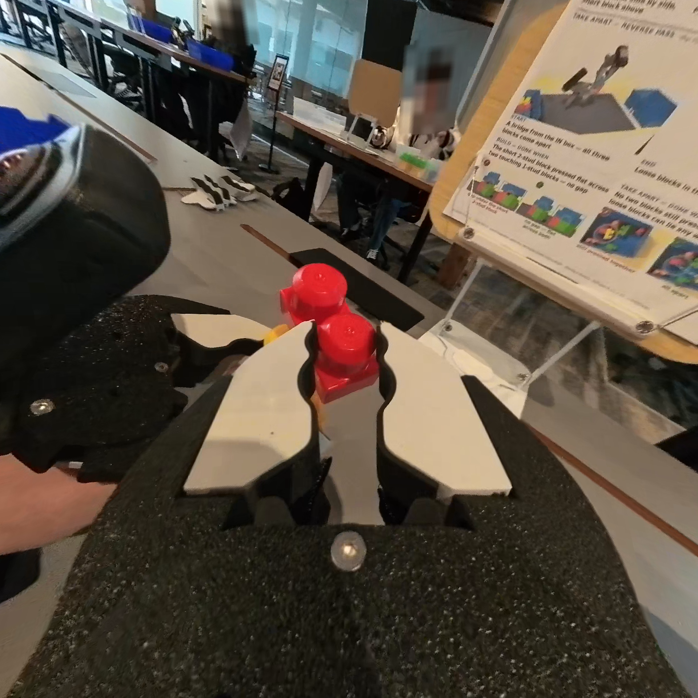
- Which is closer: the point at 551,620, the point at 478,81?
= point at 551,620
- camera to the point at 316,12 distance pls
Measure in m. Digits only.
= 3.65
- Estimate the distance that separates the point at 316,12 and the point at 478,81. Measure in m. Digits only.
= 2.30
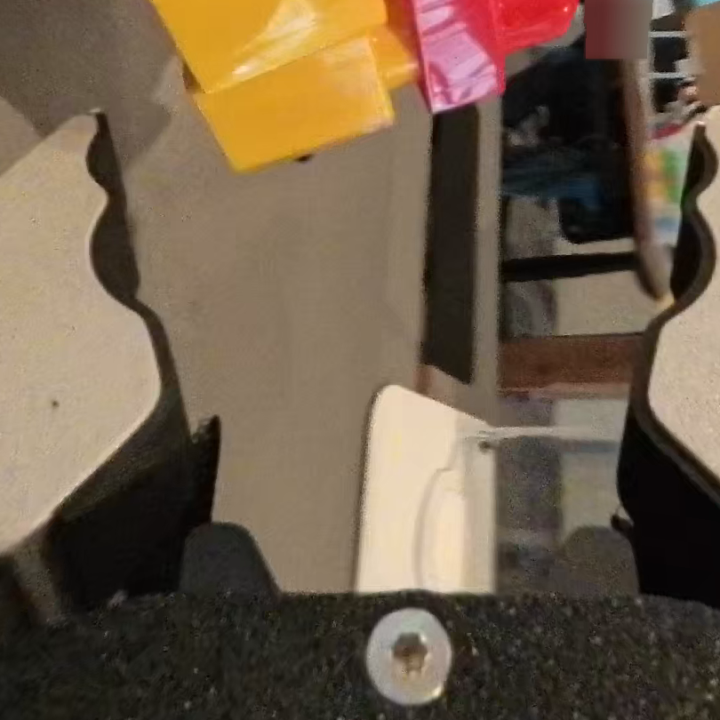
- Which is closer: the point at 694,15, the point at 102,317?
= point at 102,317
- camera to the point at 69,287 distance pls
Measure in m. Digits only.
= 0.09
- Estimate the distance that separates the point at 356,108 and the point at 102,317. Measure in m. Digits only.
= 0.08
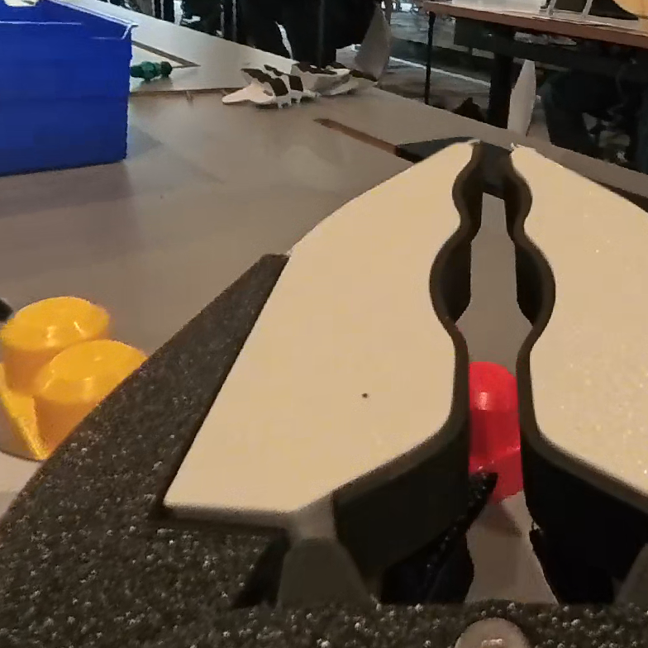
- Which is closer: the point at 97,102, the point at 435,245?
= point at 435,245
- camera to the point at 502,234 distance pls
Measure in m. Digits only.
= 0.42
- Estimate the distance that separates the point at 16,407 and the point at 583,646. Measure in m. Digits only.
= 0.19
